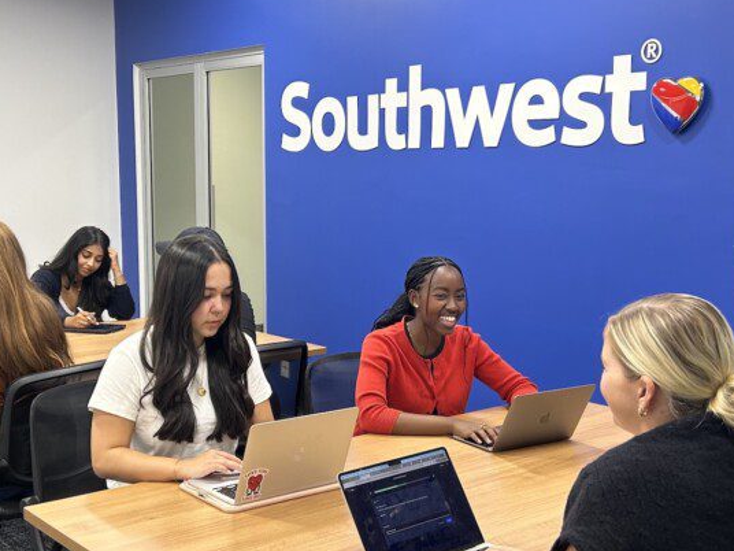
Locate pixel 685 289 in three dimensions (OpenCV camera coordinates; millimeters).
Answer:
(1230, 57, 3970)

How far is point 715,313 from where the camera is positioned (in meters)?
1.65

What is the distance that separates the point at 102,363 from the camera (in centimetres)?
304

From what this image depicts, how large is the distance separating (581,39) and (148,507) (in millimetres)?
2889

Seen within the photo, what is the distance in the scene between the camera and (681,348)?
1.59 metres

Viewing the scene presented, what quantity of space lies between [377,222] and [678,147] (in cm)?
174

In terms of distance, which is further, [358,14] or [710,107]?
[358,14]

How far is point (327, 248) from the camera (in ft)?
18.3

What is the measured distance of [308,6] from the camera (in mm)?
5538

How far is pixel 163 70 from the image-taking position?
22.2 ft

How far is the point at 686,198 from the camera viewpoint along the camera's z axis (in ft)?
13.0

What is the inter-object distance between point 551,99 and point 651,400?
2.94 metres

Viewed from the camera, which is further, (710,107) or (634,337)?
(710,107)

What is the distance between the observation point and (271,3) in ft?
19.0

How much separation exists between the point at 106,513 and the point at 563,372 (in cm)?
271

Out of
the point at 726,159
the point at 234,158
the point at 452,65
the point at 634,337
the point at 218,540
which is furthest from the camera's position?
the point at 234,158

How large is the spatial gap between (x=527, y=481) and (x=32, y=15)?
214 inches

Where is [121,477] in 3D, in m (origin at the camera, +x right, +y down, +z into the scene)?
(-0.61, 0.50, 2.43)

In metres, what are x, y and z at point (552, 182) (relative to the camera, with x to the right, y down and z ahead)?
(0.80, -0.40, 4.40)

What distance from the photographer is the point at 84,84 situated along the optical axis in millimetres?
6954

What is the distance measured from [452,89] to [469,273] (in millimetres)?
870

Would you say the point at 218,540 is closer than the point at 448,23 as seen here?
Yes

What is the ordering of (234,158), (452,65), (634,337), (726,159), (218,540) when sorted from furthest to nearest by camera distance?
(234,158) > (452,65) > (726,159) > (218,540) > (634,337)
